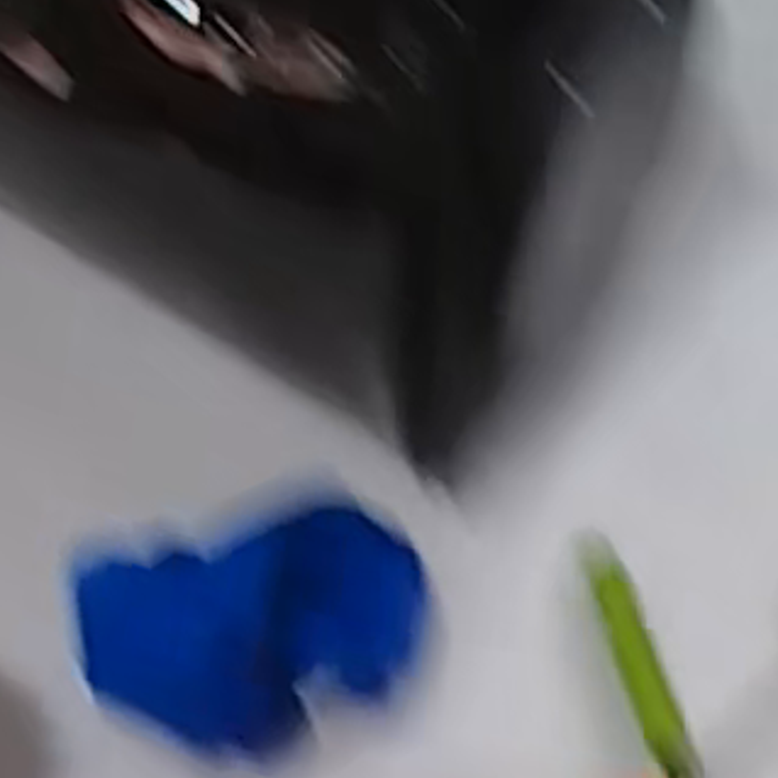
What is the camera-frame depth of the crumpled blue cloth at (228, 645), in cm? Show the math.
Edges: (74, 618), (431, 618)
Actual size parallel to the image plane: about 14.8 cm
Apparent size = 431 - 74 = 357 px
Focal length: about 1510 px
Depth = focal length * actual size / apparent size = 1510 * 14.8 / 357 = 62.6 cm
